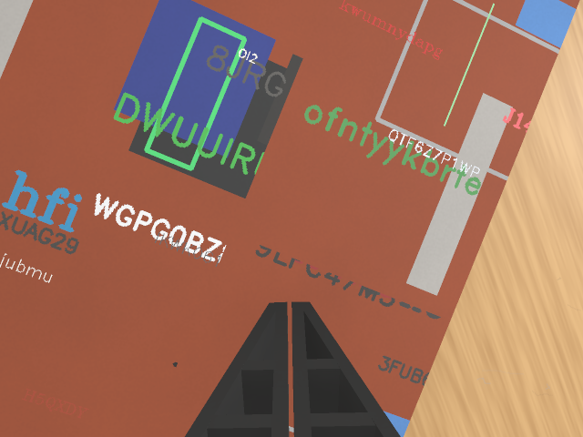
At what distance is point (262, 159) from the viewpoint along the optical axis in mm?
135

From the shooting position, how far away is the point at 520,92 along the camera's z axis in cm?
14.4

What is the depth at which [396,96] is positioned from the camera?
0.456ft

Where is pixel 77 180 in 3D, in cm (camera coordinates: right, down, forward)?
(-5.6, -1.0, 12.8)

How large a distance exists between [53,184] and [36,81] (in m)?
0.03

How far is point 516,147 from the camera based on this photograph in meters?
0.14

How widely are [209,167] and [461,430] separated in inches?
4.68

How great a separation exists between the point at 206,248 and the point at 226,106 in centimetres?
3.9

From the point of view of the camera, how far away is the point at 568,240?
0.17 metres

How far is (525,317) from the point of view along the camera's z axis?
0.17 m

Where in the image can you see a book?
[244,189]

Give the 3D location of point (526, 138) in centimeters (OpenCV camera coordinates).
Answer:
(7.7, -2.6, 16.2)

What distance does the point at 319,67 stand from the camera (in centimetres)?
13.6

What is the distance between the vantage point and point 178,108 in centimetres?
13.1

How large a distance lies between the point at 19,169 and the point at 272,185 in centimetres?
6.5
